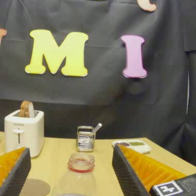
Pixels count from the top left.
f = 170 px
sensor-to-toaster near x=24, y=132 distance: 19.4 in
sensor-to-coaster near x=34, y=187 distance: 13.0 in
sensor-to-spot at x=51, y=68 distance: 33.5 in
sensor-to-spot at x=192, y=30 distance: 38.1 in
sensor-to-spot at x=170, y=80 distance: 40.4 in
sensor-to-spot at x=148, y=36 distance: 38.2 in
